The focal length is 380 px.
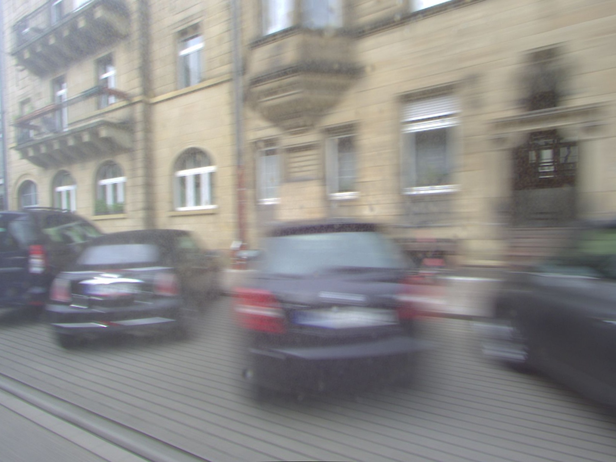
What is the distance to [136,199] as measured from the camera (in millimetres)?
12843

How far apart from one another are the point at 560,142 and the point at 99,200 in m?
14.8

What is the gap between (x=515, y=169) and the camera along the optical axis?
979cm

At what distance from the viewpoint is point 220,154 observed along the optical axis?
444 inches

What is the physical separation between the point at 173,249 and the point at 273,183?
5.93 m

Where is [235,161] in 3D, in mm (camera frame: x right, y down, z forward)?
(-2108, -1930, 10998)

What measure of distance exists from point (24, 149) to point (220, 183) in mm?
9812

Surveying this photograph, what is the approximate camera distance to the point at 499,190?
24.7ft

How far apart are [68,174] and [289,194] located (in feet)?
38.0

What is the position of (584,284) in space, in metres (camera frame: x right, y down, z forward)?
(1.94, 0.36, 2.67)

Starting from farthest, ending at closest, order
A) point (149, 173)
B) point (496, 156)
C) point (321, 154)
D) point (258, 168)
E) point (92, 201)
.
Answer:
point (92, 201) > point (149, 173) > point (258, 168) > point (321, 154) > point (496, 156)

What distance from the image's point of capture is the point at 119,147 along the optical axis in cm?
1332

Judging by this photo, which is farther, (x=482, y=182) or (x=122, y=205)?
(x=122, y=205)

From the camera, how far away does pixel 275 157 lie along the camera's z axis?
10.7 meters

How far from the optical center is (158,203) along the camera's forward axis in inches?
506

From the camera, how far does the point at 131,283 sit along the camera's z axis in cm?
451

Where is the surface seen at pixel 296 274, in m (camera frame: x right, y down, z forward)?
(-0.09, 0.33, 2.96)

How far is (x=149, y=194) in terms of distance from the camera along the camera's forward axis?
12.7 metres

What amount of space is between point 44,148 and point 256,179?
9.37 metres

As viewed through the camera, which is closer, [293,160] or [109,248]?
[109,248]

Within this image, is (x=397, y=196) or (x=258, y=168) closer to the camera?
(x=397, y=196)

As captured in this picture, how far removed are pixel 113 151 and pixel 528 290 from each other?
13743 millimetres

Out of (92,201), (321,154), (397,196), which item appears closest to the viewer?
(397,196)
